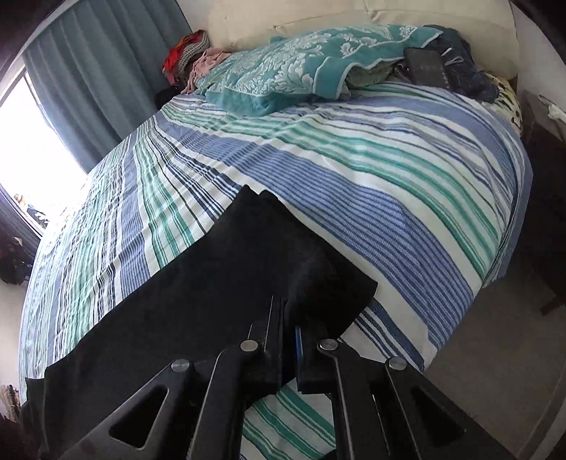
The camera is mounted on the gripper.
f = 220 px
the spot at (462, 257) camera distance = 12 cm
excess range of the spot at (106, 158) relative to the spot at (230, 75) = 63 cm
distance between the spot at (463, 203) and the spot at (462, 257) = 5 cm
closest to lens, the spot at (324, 351) or the spot at (291, 424) = the spot at (324, 351)
depth to the spot at (297, 74) = 29 cm
measured depth of the spot at (463, 203) = 13 cm
